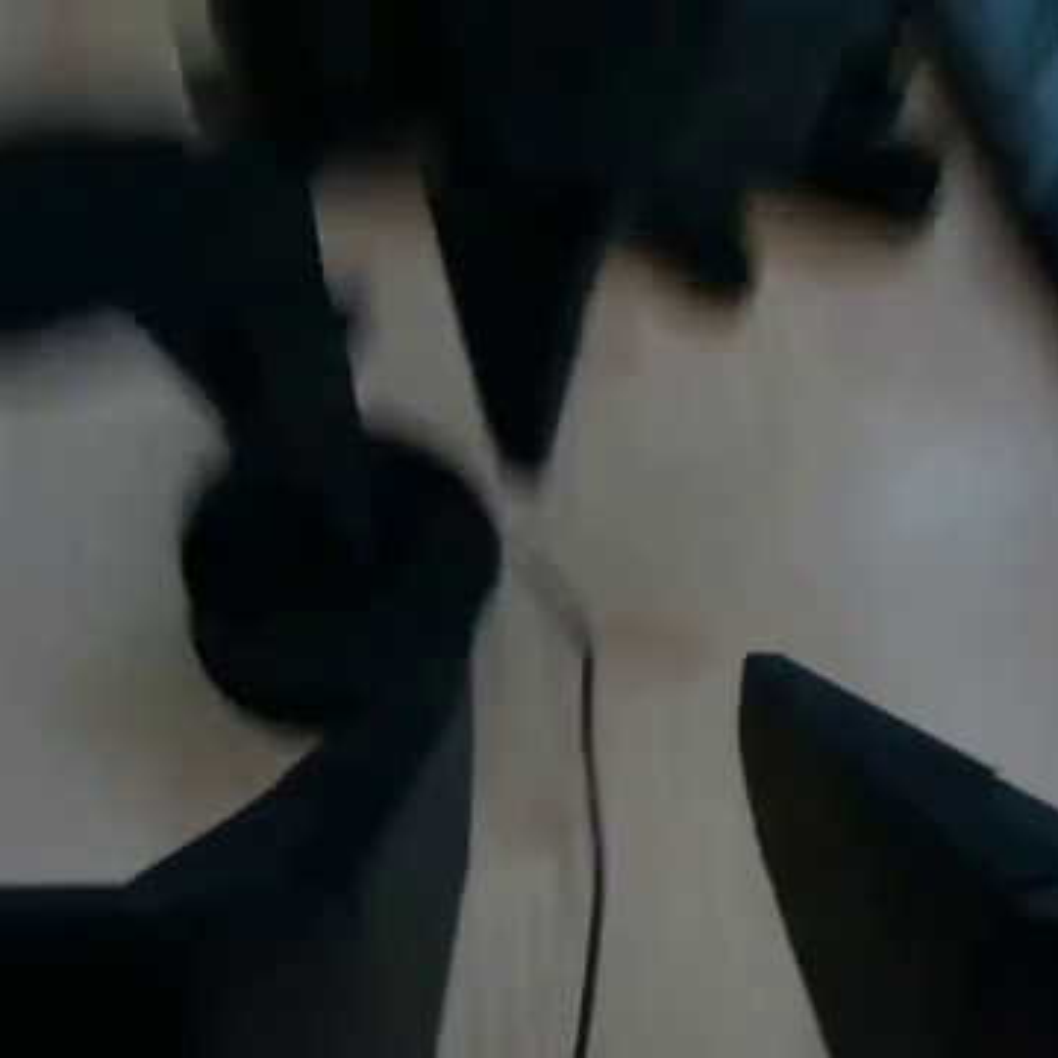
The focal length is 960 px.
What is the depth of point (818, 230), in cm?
43.0
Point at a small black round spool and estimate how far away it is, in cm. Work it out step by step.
Pixel: (318, 630)
Endpoints: (190, 609), (497, 556)
Apparent size = √((497 − 190)² + (609 − 556)²) = 312 px
Real size ≈ 7.6 cm
Depth = focal length × real size ÷ apparent size = 960 × 7.6 ÷ 312 = 23.4 cm
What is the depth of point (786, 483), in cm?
33.6
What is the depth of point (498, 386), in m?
0.24
